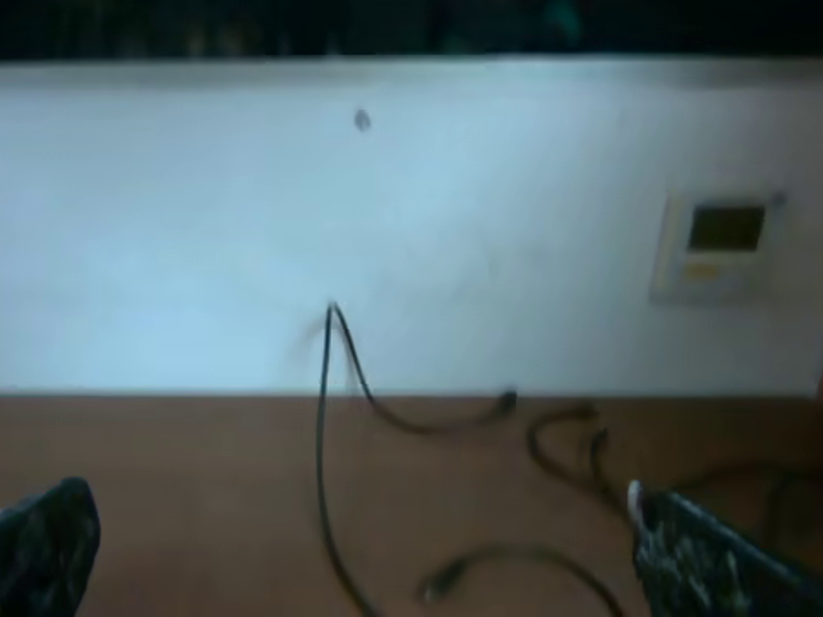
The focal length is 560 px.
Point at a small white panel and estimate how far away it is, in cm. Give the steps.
Location: (719, 240)
Endpoints: (659, 246), (770, 246)
Size in pixels = 770 - 659 = 111 px
Real size ≈ 12.9 cm
Depth = focal length × real size / size in pixels = 560 × 12.9 / 111 = 65.1 cm
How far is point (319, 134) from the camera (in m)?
0.605
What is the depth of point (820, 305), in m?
0.669
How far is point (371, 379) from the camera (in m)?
0.714
